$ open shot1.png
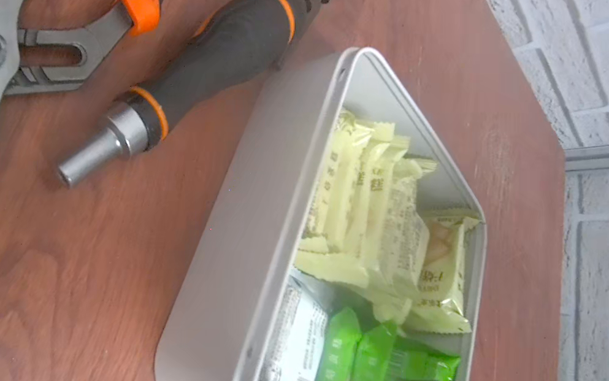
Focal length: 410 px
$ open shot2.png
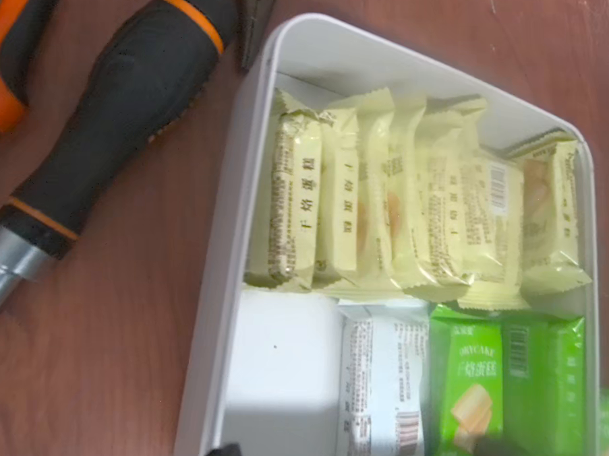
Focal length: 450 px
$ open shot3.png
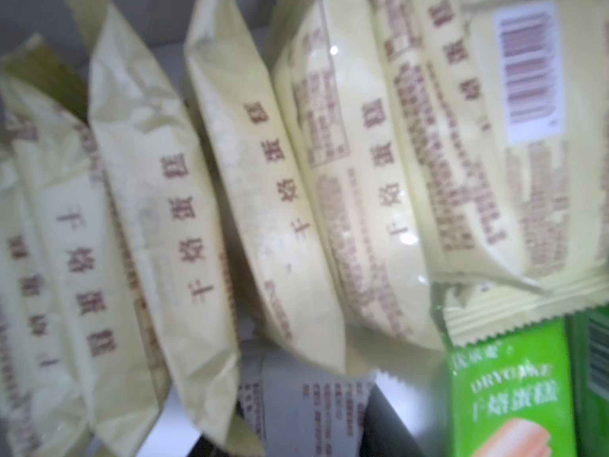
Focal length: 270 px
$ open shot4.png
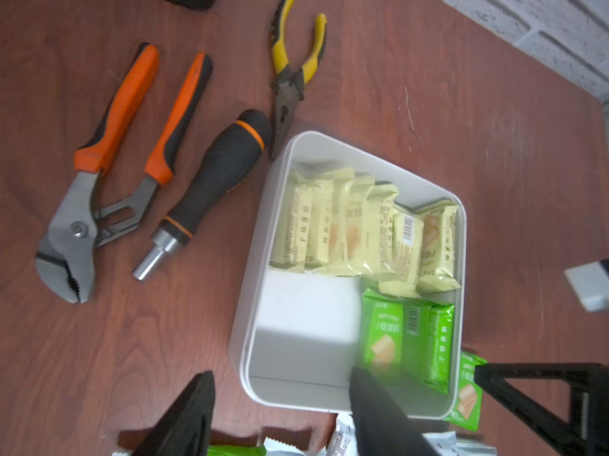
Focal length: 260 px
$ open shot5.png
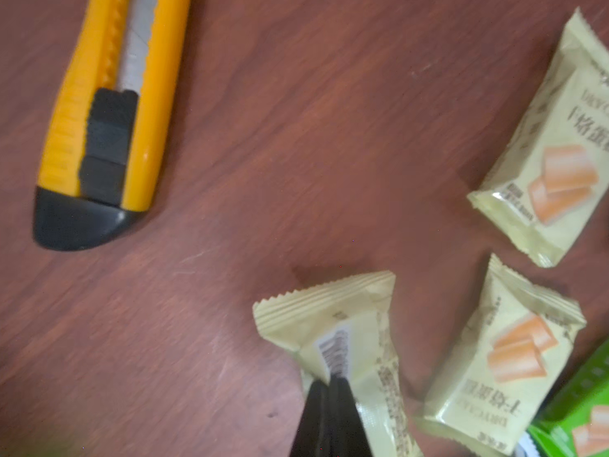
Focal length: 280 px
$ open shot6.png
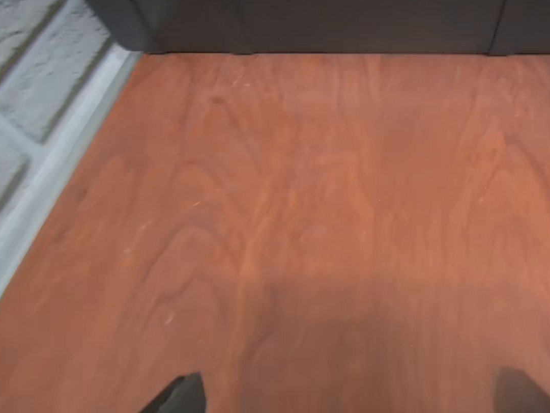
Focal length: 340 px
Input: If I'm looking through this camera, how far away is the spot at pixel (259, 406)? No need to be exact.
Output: 15 centimeters
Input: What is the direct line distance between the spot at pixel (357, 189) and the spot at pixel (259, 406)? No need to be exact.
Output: 10 centimeters
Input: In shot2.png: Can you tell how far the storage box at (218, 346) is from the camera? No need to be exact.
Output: 16 centimeters
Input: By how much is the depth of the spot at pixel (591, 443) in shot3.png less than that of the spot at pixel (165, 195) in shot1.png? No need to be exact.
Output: 10 centimeters
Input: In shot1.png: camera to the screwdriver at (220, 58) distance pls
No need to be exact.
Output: 18 centimeters
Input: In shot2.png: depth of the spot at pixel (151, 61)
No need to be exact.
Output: 18 centimeters
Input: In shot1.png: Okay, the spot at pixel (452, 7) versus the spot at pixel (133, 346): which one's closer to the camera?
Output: the spot at pixel (133, 346)
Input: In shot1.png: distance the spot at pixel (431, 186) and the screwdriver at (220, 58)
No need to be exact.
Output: 19 centimeters
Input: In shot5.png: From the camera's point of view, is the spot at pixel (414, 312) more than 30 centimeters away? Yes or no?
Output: no
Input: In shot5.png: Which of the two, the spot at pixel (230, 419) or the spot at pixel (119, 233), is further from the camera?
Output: the spot at pixel (230, 419)
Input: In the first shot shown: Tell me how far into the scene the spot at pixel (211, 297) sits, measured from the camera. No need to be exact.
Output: 18 centimeters
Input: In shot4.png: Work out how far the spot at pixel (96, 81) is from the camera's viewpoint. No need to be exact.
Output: 19 centimeters
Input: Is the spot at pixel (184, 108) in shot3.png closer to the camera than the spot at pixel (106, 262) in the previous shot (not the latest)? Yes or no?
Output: yes
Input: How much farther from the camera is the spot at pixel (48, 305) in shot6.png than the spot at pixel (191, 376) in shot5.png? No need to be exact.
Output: 8 centimeters
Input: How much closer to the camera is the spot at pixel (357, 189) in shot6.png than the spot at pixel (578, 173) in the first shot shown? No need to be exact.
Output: 66 centimeters
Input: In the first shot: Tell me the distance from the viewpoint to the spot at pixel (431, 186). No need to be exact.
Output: 31 centimeters
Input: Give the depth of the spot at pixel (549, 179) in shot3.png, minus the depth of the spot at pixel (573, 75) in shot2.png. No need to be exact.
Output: -26 centimeters
